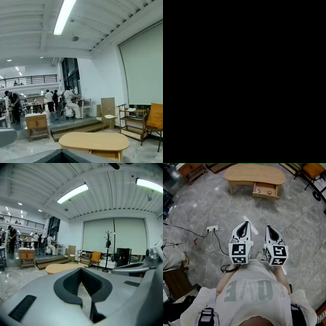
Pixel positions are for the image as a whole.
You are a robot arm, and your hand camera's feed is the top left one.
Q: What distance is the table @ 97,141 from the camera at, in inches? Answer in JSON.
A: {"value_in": 39.4}
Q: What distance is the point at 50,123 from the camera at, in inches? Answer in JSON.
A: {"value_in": 104.0}
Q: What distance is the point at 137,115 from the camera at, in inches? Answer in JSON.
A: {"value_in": 86.6}
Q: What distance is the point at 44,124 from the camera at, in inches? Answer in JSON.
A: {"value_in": 78.1}
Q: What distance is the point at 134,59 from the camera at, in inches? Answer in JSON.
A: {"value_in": 95.2}
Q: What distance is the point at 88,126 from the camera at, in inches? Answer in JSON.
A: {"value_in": 102.5}
